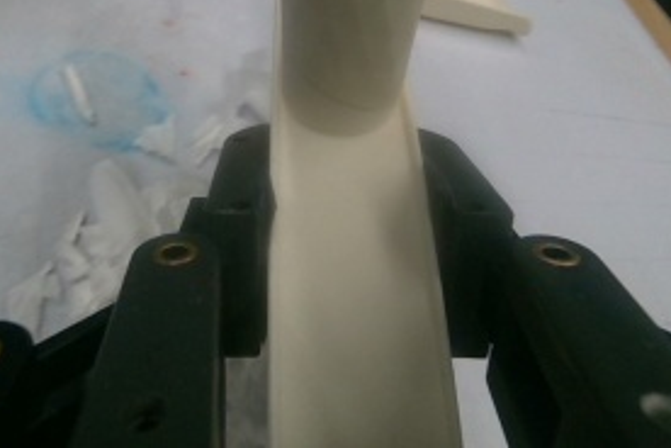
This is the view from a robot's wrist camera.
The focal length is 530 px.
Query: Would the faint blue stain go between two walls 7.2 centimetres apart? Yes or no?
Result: yes
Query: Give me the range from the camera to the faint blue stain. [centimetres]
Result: about 20.0 centimetres
